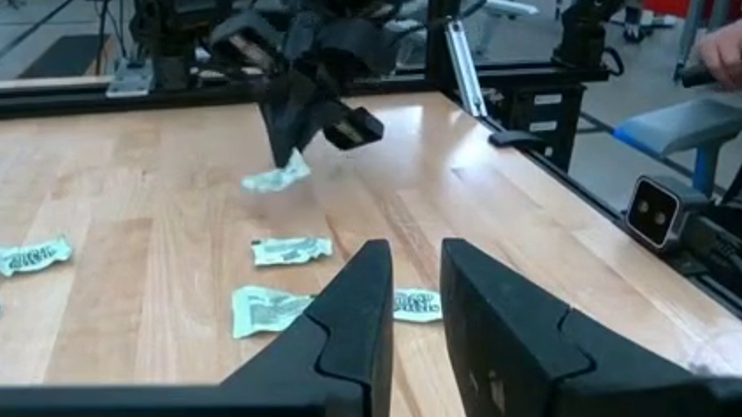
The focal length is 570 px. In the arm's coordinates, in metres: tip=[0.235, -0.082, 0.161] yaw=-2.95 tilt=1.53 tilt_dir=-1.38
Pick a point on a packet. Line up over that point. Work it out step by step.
Packet: at (280, 173)
Spot straight below the gripper: below the picture
Offset right in the picture ~ -0.078 m
Offset up in the picture ~ 0.386 m
Picture right, in the arm's axes = (cos(yaw), sin(yaw)) = (cos(-2.95), sin(-2.95)) = (-0.982, -0.190)
Picture up, in the arm's axes = (-sin(yaw), cos(yaw)) = (0.190, -0.982)
Move = offset right * picture right + offset up * picture up = -0.078 * (-0.982, -0.190) + 0.386 * (0.190, -0.982) = (0.150, -0.364) m
Goal = tip + move = (0.235, -0.082) + (0.150, -0.364) = (0.385, -0.446) m
Length of the move = sqrt(0.150**2 + (-0.364)**2) = 0.394 m
Lined up before moving (within 0.02 m)? 0.394 >= 0.02, so no
